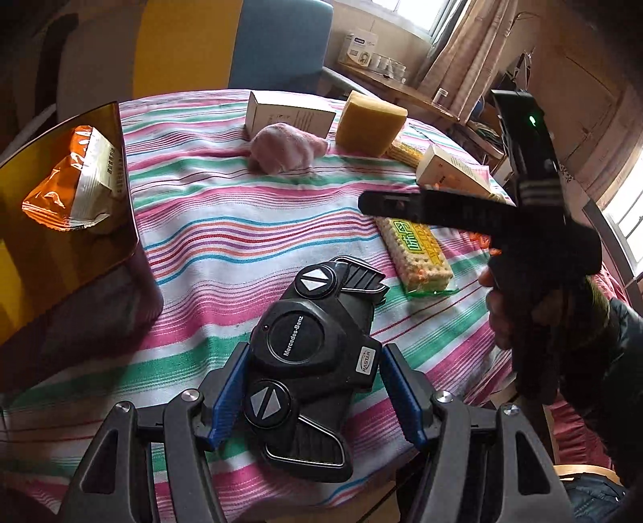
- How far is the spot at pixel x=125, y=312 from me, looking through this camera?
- 93 mm
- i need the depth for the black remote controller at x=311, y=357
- 99 mm
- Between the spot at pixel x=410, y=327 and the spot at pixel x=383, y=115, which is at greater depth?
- the spot at pixel x=383, y=115
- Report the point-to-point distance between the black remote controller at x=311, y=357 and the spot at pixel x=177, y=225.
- 127 mm
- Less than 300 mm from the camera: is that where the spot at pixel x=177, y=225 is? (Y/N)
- Y
